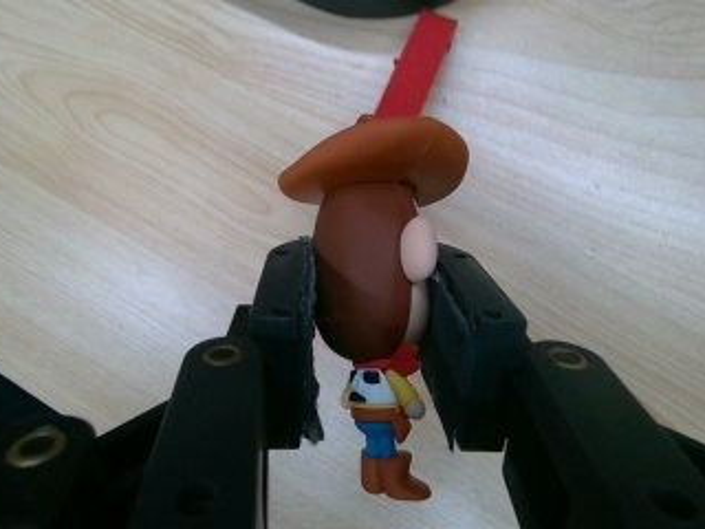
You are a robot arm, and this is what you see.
> Between the table seen at (x=84, y=166) and the spot at (x=529, y=474), which is at greater depth?
table seen at (x=84, y=166)
> Hey, which is nearer the camera, the spot at (x=250, y=419) or the spot at (x=613, y=115)?
spot at (x=250, y=419)
> I'd like to know the distance between the spot at (x=172, y=157) and the table seen at (x=84, y=166). Report lengths in cm.
4.8
> Between the spot at (x=679, y=364) and the spot at (x=172, y=157), what's closest to the camera?
spot at (x=679, y=364)
> Compute the depth of the spot at (x=534, y=195) in camera coordinates. Report lengths in cm.
20.8
> How far does the spot at (x=529, y=474) sit from the spot at (x=679, y=364)? Report lengths in cm.
16.7
> Can you tell how far the spot at (x=117, y=307) is from the camera? Report lengths in cm.
22.6
